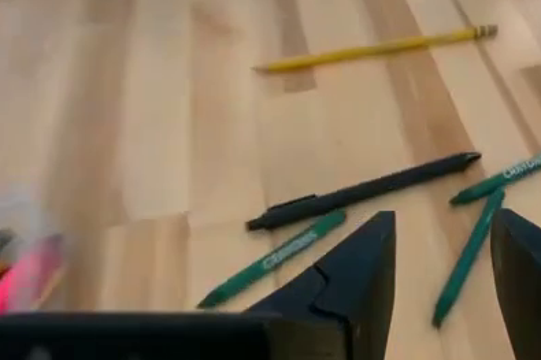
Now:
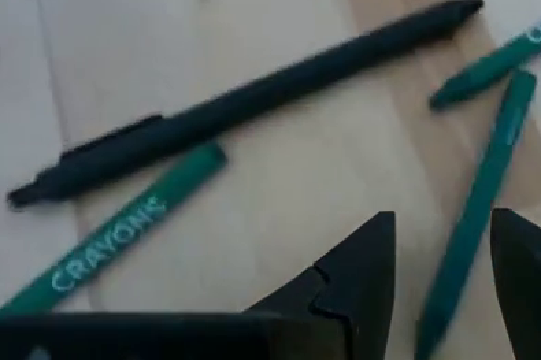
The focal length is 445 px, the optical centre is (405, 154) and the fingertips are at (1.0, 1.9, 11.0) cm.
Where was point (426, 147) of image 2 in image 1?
[447, 225]
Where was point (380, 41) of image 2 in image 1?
[427, 169]
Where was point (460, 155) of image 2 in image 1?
[465, 231]
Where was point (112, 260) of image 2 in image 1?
[288, 258]
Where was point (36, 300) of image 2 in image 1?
[254, 272]
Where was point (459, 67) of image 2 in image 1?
[466, 186]
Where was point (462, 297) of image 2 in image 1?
[459, 295]
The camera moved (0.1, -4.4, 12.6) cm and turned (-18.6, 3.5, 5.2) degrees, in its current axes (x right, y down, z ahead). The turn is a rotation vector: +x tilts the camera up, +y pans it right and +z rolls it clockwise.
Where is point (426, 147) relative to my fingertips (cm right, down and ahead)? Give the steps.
Match in image 1: (447, 225)
Lens distortion: small
Corrected for the turn = (447, 225) rotated by (18.6, -3.5, -5.2) degrees = (419, 77)
Disparity in y = 77 − 147 = -70 px
Pixels from centre = 77 − 154 = -77 px
Depth = (focal length × move down − pixels from centre × move ahead) ÷ disparity = (445 × (-4.4) − (-77) × 12.6) ÷ (-70) = (-1958 − (-970.2)) ÷ (-70) = -987.8 ÷ (-70) = 14.1 cm
Right of the camera = (x − centre x) × depth ÷ focal length = (426 − 405) × 14.1 ÷ 445 = 0.7 cm
Down from the camera = (y − centre y) × depth ÷ focal length = (147 − 154) × 14.1 ÷ 445 = -0.2 cm
Offset = (right, down, depth) − fingertips = (0.7, -0.2, 14.1) − (1.0, 1.9, 11.0) = (-0.3, -2.1, 3.1) cm
If I closed now, would that point be between the fingertips? no
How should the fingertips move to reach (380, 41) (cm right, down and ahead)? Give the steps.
Match in image 1: (427, 169)
Lens distortion: small
Corrected for the turn = (427, 169) rotated by (18.6, -3.5, -5.2) degrees = (394, 20)
Disparity in y = 20 − 41 = -21 px
Pixels from centre = 20 − 154 = -134 px
Depth = (focal length × move down − pixels from centre × move ahead) ÷ disparity = (445 × (-4.4) − (-134) × 12.6) ÷ (-21) = (-1958 − (-1688.4)) ÷ (-21) = -269.6 ÷ (-21) = 12.8 cm
Right of the camera = (x − centre x) × depth ÷ focal length = (380 − 405) × 12.8 ÷ 445 = -0.7 cm
Down from the camera = (y − centre y) × depth ÷ focal length = (41 − 154) × 12.8 ÷ 445 = -3.3 cm
Offset = (right, down, depth) − fingertips = (-0.7, -3.3, 12.8) − (1.0, 1.9, 11.0) = (-1.7, -5.2, 1.8) cm
If I closed now, would that point be between the fingertips? no
